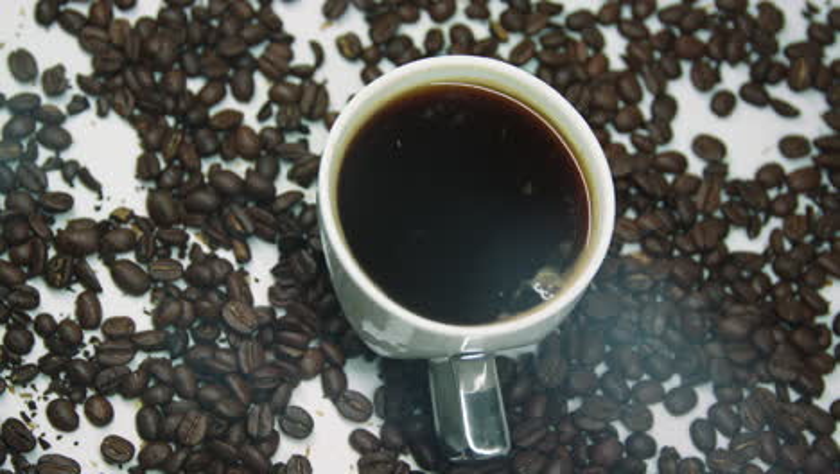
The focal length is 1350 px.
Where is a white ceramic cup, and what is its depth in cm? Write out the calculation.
Position in the image: (429, 336)
Edge pixels: (455, 458), (469, 56)
Size in the image = √((469 − 455)² + (458 − 56)²) = 402 px
True size ≈ 11.4 cm
Distance = focal length × true size ÷ size in the image = 1350 × 11.4 ÷ 402 = 38.3 cm
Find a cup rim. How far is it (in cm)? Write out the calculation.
Position in the image: (465, 74)
Edge pixels: (332, 124), (609, 243)
Size in the image = √((609 − 332)² + (243 − 124)²) = 301 px
True size ≈ 8.3 cm
Distance = focal length × true size ÷ size in the image = 1350 × 8.3 ÷ 301 = 37.2 cm
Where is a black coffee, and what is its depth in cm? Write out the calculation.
Position in the image: (462, 203)
Edge pixels: (350, 144), (571, 261)
Size in the image = √((571 − 350)² + (261 − 144)²) = 250 px
True size ≈ 7.3 cm
Distance = focal length × true size ÷ size in the image = 1350 × 7.3 ÷ 250 = 39.4 cm
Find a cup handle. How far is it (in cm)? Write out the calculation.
Position in the image: (469, 406)
Edge pixels: (456, 356), (480, 458)
Size in the image = √((480 − 456)² + (458 − 356)²) = 105 px
True size ≈ 3.1 cm
Distance = focal length × true size ÷ size in the image = 1350 × 3.1 ÷ 105 = 39.9 cm
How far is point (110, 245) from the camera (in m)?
0.452
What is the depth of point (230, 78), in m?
0.483
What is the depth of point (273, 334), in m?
0.450
